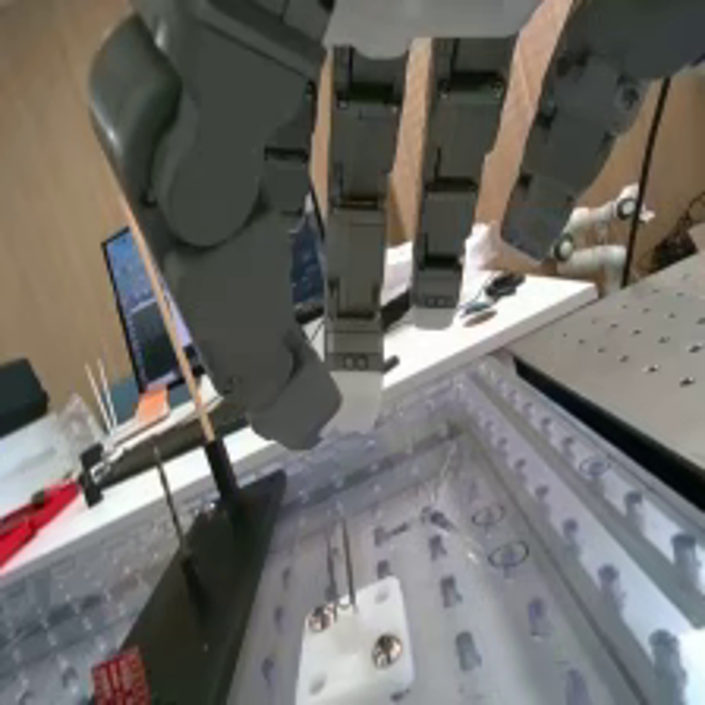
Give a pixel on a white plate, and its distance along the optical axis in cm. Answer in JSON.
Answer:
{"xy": [357, 659], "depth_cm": 14.5}

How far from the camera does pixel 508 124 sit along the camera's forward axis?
8.015ft

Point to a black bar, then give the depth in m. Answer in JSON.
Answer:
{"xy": [196, 605], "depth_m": 0.215}

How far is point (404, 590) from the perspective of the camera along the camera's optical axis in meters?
0.18

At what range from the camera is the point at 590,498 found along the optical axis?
17.4cm

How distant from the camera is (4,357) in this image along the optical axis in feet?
9.26

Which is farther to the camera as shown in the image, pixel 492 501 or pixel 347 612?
pixel 492 501

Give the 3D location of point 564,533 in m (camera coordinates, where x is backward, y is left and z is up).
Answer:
(-0.164, -0.080, -0.053)

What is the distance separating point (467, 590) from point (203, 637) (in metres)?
0.12

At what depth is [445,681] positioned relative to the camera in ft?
0.44

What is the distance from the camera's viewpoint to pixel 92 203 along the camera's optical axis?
8.916 feet

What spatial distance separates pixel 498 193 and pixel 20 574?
8.024 ft

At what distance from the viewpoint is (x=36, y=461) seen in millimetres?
1188

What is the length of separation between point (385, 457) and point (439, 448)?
0.129 feet

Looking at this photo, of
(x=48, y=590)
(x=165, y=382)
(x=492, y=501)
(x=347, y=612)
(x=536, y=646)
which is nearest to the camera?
(x=536, y=646)

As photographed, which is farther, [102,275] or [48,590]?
[102,275]

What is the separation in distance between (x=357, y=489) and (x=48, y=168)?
127.56 inches

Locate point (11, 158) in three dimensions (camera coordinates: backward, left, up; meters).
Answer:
(-2.674, 2.163, 0.907)

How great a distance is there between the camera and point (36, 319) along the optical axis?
110.06 inches
